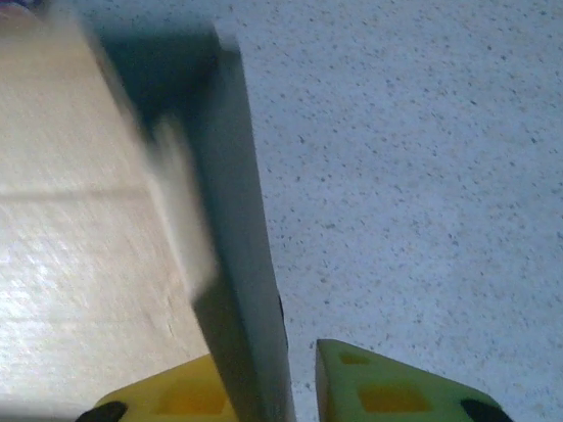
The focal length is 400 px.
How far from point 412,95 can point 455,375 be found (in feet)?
0.753

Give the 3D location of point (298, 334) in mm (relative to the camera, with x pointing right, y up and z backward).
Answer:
(14, -99, -321)

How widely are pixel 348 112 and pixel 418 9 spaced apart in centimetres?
10.9

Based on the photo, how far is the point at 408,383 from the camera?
0.070 m

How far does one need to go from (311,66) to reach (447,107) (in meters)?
0.119

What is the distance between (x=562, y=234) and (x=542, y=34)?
6.67 inches

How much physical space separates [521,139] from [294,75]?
0.642 feet

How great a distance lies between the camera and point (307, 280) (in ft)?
1.062

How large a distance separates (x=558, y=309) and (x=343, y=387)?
328mm

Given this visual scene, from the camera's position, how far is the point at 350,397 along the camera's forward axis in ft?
0.211

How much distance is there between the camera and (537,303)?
315 millimetres

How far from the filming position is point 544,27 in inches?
13.09

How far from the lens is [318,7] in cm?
34.1

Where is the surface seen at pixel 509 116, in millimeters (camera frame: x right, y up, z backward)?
(189, 78, -328)

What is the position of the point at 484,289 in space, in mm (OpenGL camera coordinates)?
(163, -63, -318)

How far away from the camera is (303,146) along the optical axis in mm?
332

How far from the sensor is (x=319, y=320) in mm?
321

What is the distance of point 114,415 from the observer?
0.199 feet
